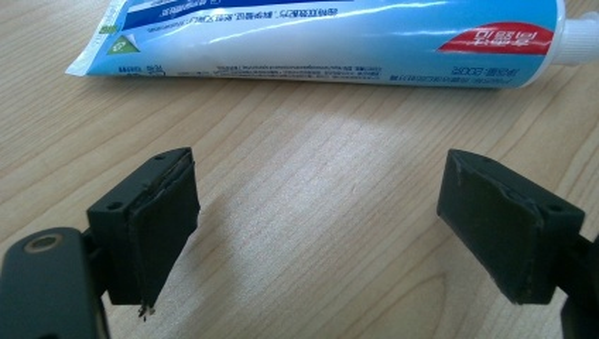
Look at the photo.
Depth estimate for the toothpaste tube at (332,38), please. Give it in inches. Just the number.
4.5
What depth does the camera see the point at (543,290) at in inches? Just the number.
2.7
depth of the point at (435,93)
Give it in inches. Just the number.
5.4
How far away does the point at (84,177) sit from the point where this was shot in inches? Just the number.
4.7
I'd like the distance from the camera to the point at (499,286). Give it in inches. Just the number.
3.0
Please report the distance between the lens and the point at (438,273). Give it in inches. Just the number.
4.1
I'm checking: the point at (23,243) further than 1 inch from the camera? (Y/N)
Y
